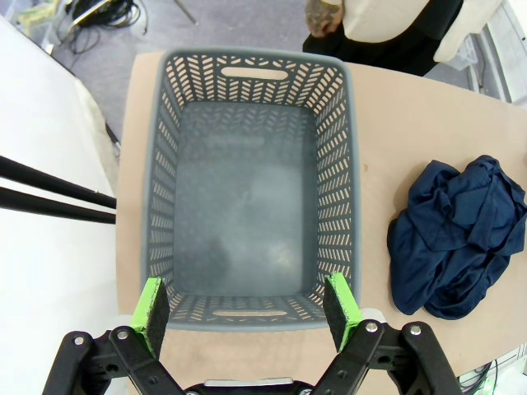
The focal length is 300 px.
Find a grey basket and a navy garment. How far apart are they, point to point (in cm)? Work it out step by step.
Grey basket: at (251, 213), depth ≈ 41.5 cm
Navy garment: at (456, 236), depth ≈ 40.8 cm
Difference in the image plane ≈ 32.8 cm
Depth difference = 41.5 - 40.8 = 0.7 cm
Straight-line distance = √(difference in the image plane² + depth difference²) = √(32.8² + 0.7²) = 32.8 cm
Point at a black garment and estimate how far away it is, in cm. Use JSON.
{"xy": [408, 53], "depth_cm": 59.7}
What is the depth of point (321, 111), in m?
0.418
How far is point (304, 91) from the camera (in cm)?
40.0
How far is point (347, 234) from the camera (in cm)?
32.5
